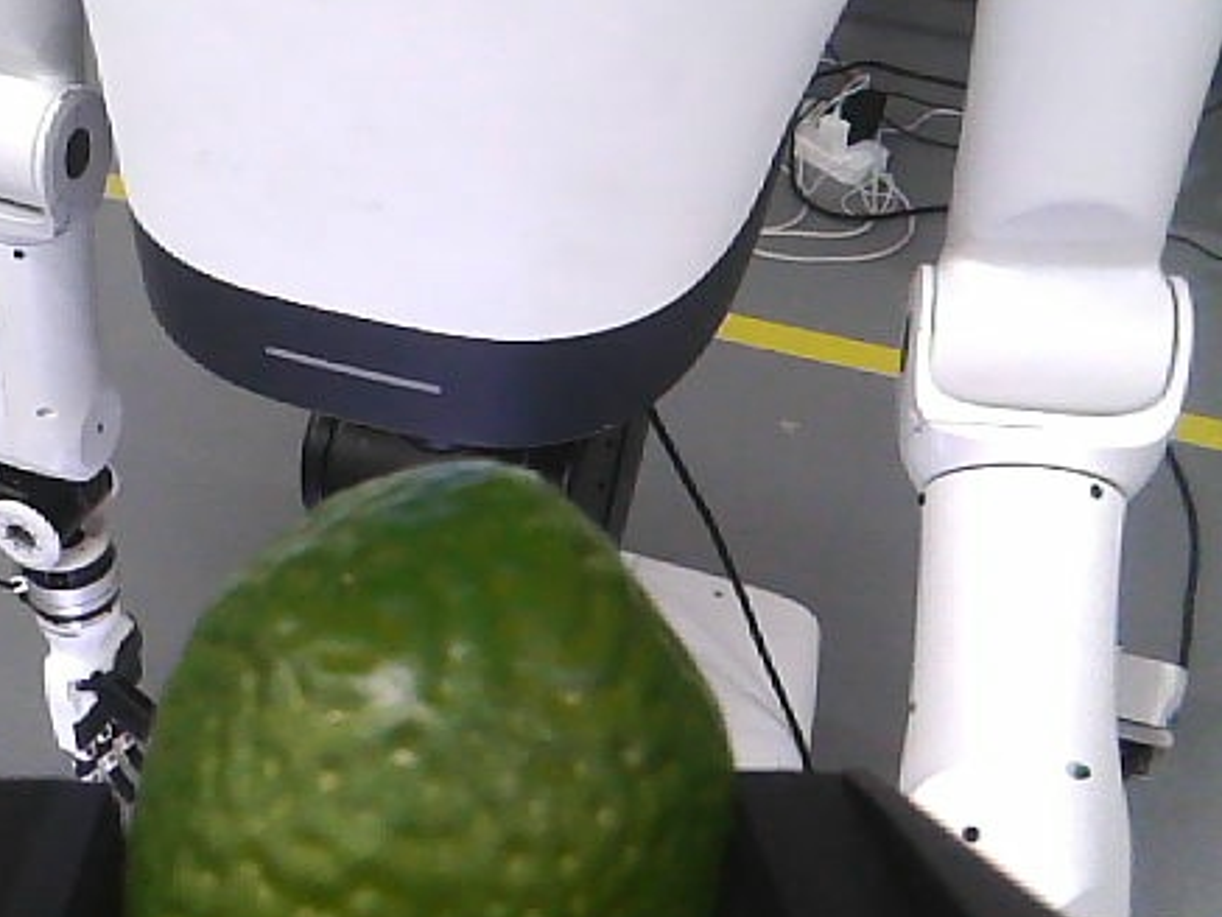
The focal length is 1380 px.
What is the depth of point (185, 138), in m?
0.502
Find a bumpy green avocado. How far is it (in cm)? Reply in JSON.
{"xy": [432, 831], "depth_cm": 10.0}
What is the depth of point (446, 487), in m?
0.117
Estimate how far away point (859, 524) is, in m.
1.581
